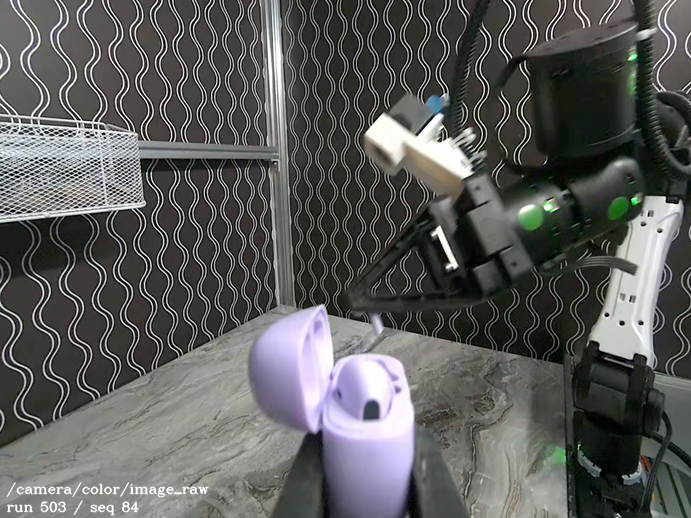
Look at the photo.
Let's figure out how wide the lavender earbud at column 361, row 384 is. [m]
About 0.014 metres across.
